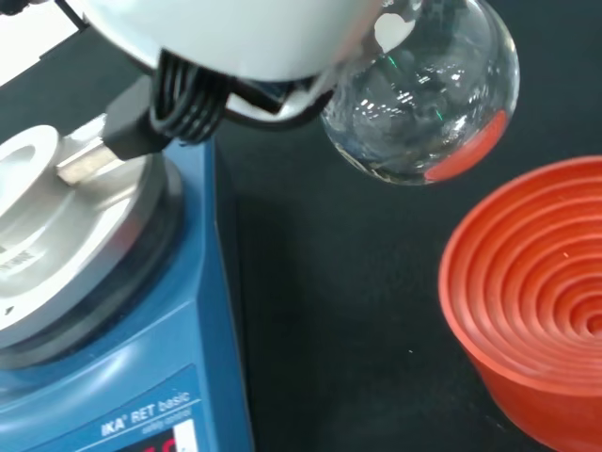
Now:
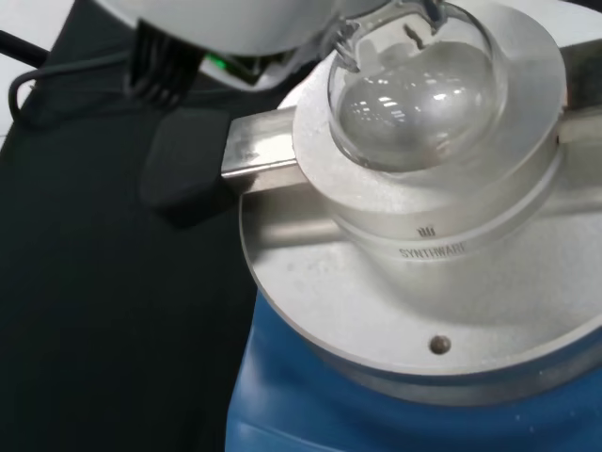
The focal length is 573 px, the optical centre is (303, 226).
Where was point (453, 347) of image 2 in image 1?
[17, 308]
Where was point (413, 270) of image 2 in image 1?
[9, 278]
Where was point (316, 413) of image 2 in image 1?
out of view
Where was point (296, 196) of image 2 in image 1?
out of view
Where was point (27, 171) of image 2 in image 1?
out of view
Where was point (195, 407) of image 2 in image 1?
out of view
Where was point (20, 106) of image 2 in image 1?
out of view
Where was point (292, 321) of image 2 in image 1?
out of view
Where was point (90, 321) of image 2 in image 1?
out of view
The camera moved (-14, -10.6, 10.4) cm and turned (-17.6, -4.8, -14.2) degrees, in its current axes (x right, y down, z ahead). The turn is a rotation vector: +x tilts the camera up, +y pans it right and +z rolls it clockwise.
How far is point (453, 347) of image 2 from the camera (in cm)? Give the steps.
Match in image 1: (17, 308)
Lens distortion: small
Without the rotation = (17, 308) rotated by (17.6, 4.8, 14.2) degrees = (80, 66)
Shift in x = 80 - 453 = -373 px
Pixels from centre = 80 - 303 = -223 px
Depth = (focal length × move right - pixels from centre × move ahead) / shift = (573 × (-14) - (-223) × 10.4) / (-373) = (-8022 - (-2319.2)) / (-373) = -5702.8 / (-373) = 15.3 cm
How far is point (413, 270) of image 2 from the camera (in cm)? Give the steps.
Match in image 1: (9, 278)
Lens distortion: small
Without the rotation = (9, 278) rotated by (17.6, 4.8, 14.2) degrees = (75, 34)
Shift in x = 75 - 413 = -338 px
Pixels from centre = 75 - 303 = -228 px
Depth = (focal length × move right - pixels from centre × move ahead) / shift = (573 × (-14) - (-228) × 10.4) / (-338) = (-8022 - (-2371.2)) / (-338) = -5650.8 / (-338) = 16.7 cm
